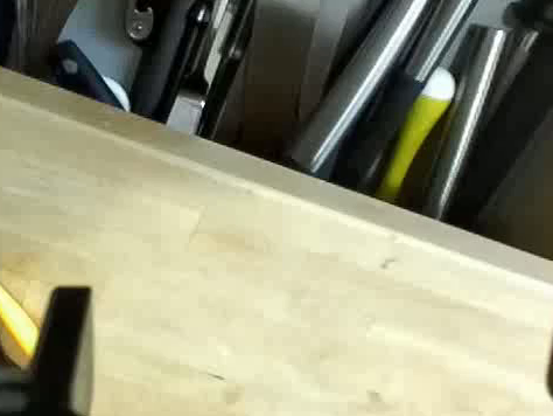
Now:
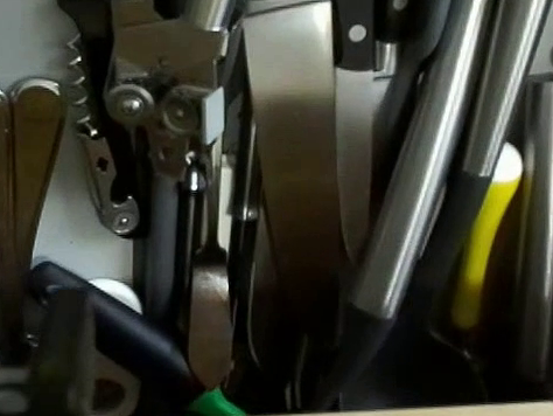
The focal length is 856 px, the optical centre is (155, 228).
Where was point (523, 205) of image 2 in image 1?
[446, 123]
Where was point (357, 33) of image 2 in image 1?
out of view
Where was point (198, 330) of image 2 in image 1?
hidden
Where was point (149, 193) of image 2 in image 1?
[166, 11]
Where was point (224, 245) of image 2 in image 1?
[208, 78]
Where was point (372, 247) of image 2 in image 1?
[318, 113]
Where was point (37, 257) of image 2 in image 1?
[65, 35]
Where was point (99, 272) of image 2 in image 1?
[107, 70]
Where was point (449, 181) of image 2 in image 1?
[392, 77]
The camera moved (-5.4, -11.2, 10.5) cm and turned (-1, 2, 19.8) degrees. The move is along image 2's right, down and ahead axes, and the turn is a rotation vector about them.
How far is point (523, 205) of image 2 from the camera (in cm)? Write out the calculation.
In image 1: (446, 123)
Lens distortion: small
Without the rotation = (446, 123) rotated by (1, -2, -19.8) degrees = (360, 23)
Disparity in y = 23 − 205 = -182 px
Pixels from centre = 23 − 228 = -205 px
Depth = (focal length × move down − pixels from centre × move ahead) / disparity = (856 × (-11.2) − (-205) × 10.5) / (-182) = (-9587.2 − (-2152.5)) / (-182) = -7434.7 / (-182) = 40.9 cm
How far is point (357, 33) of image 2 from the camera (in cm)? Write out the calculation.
In image 1: out of view, so can't triangulate
Depth ≈ 36.0 cm
